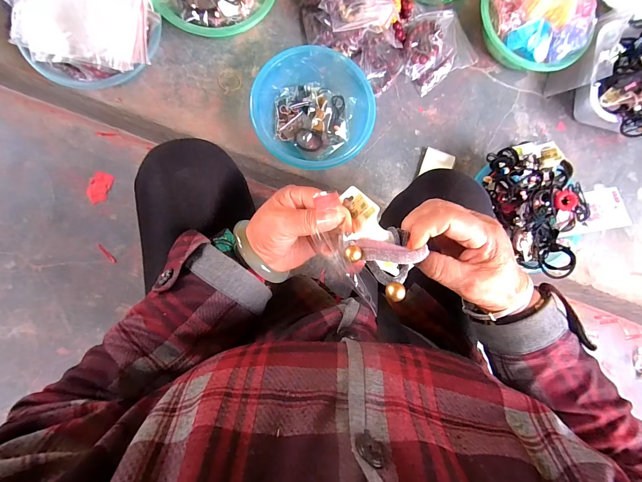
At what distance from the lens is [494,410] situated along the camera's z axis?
0.661 feet

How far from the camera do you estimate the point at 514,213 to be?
0.549 m

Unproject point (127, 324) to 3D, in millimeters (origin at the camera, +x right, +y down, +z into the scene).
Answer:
(-176, 76, 274)

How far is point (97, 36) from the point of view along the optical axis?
19.63 inches

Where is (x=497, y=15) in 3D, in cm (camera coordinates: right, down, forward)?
(35.0, -44.6, 59.8)

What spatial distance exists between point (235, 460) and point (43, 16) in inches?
27.65

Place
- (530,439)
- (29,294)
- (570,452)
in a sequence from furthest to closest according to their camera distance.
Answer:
(29,294) → (530,439) → (570,452)

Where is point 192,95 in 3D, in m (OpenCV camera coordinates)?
(-0.255, -0.288, 0.599)

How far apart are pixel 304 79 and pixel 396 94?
196mm

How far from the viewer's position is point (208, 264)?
276 millimetres

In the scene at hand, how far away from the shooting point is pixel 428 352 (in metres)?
0.232

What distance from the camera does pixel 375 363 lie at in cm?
20.6

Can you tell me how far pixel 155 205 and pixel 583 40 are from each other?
82.8 cm

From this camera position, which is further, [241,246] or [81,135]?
[81,135]

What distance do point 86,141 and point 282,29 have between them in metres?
0.550

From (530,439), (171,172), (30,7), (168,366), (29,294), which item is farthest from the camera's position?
(29,294)

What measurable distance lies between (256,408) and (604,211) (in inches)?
27.31

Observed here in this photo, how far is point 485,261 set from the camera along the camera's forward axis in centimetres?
23.9

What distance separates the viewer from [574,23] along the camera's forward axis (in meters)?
0.579

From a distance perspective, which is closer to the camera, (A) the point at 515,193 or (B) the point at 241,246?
(B) the point at 241,246

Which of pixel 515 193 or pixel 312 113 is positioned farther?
pixel 312 113

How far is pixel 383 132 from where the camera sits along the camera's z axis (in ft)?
2.089

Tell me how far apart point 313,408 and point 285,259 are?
6.02 inches
